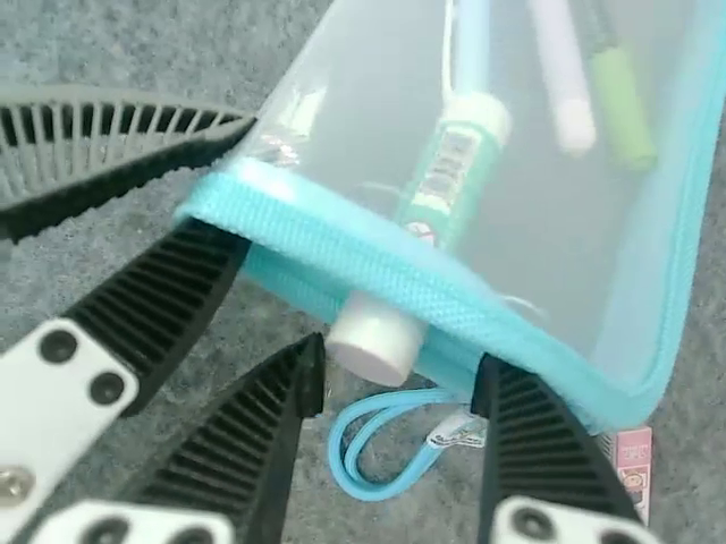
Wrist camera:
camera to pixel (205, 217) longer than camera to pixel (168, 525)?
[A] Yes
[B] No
A
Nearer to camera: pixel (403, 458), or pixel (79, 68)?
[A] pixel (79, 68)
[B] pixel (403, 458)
A
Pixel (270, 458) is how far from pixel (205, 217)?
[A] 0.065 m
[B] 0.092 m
A
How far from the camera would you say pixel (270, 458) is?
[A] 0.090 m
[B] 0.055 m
A
